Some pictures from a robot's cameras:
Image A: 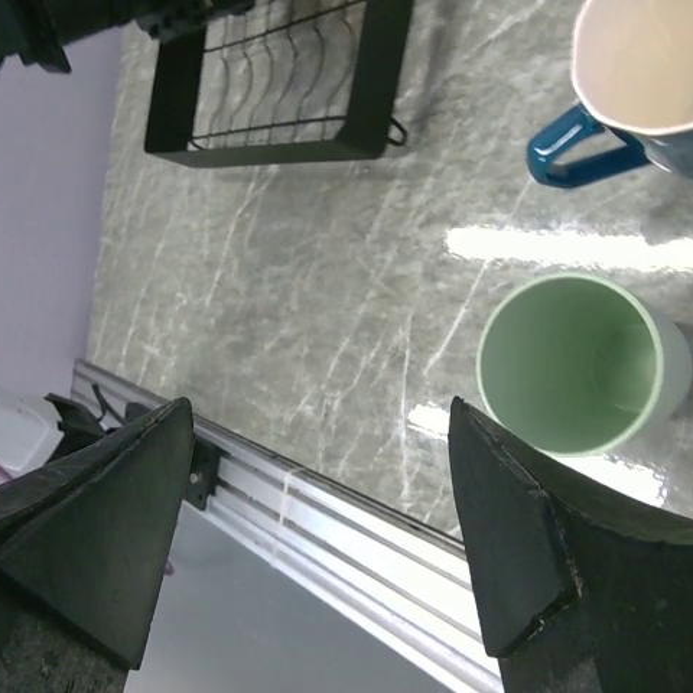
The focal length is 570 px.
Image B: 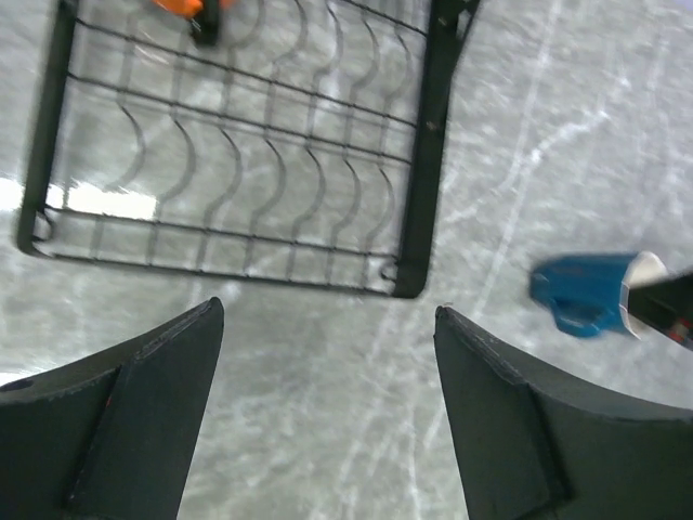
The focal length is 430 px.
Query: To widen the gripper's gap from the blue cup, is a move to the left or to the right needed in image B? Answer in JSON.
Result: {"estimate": "left"}
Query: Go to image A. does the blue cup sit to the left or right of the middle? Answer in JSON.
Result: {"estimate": "right"}
